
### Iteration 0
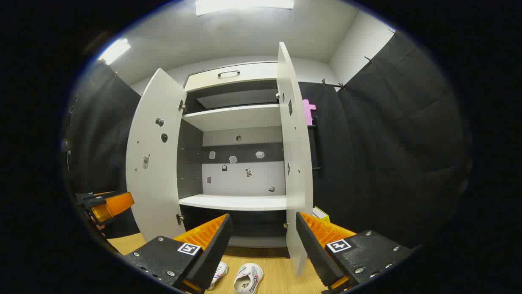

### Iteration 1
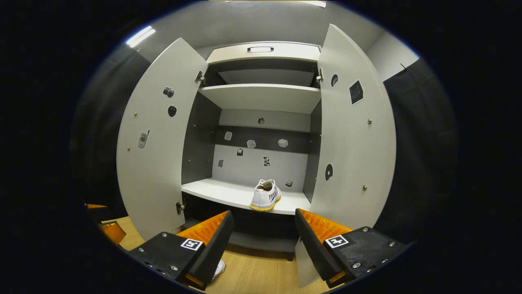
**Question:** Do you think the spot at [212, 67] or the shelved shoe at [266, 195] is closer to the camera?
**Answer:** I'd say the shelved shoe at [266, 195].

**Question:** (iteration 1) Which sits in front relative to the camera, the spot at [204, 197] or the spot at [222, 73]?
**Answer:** I'd say the spot at [204, 197].

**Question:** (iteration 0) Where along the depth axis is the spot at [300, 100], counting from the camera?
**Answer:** The spot at [300, 100] sits about 26.4 cm away.

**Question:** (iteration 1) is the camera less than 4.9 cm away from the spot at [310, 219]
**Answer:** no

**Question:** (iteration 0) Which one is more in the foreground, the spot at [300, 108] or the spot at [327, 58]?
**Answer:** Looks like the spot at [300, 108].

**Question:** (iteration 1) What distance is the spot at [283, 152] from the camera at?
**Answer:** Its depth is about 67.1 cm.

